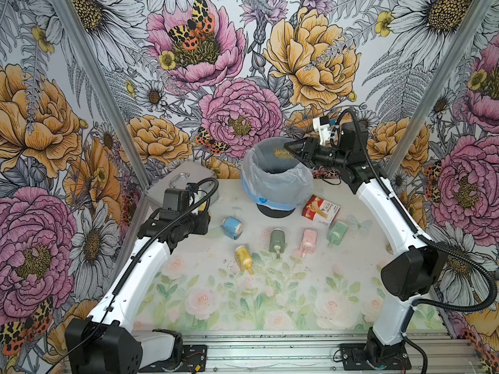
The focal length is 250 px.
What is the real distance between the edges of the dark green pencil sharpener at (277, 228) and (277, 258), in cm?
11.6
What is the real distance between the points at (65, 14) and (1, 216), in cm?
60.3
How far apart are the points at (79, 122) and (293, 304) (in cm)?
92.9
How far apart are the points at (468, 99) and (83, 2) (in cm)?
120.8
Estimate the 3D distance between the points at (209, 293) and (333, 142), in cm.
65.0
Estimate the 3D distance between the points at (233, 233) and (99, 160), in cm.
55.6
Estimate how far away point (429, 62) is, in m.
0.866
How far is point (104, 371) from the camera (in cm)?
41.1
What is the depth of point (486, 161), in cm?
72.9
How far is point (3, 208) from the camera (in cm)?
56.0
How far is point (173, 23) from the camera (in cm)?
77.8
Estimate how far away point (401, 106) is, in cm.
98.3
